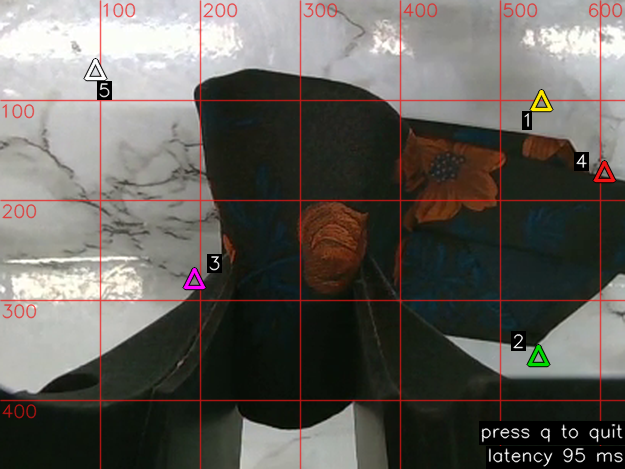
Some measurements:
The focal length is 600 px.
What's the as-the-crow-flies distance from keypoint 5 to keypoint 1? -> about 0.15 m
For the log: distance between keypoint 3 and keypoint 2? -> about 0.13 m
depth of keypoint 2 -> about 0.23 m
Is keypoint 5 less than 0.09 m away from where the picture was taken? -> no
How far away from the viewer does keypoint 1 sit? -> about 0.21 m
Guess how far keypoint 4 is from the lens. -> about 0.22 m
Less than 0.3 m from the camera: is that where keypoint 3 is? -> yes
